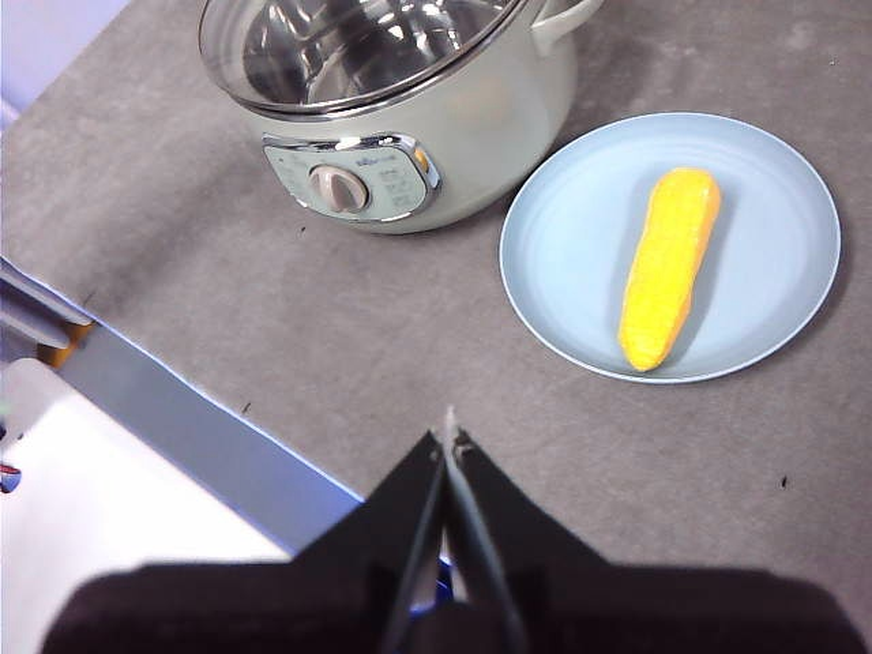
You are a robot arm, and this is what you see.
<question>Which would use up less space in a suitcase: the plate at x=577, y=217 or the knob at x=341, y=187?</question>
<answer>The knob</answer>
<question>Splitting the image down the middle and listing items per half, on which half's list, right or left, does the lid not appear?</question>
<answer>Right</answer>
<question>If the arm is centered on the yellow corn and needs to be centered on the lid, does it move right or left in the camera view?</question>
<answer>Left</answer>
<question>Does the yellow corn sit sideways between the knob and the image's left edge?</question>
<answer>No</answer>
<question>Would someone be mistaken to describe the plate at x=577, y=217 as smaller than the knob?</question>
<answer>Yes</answer>
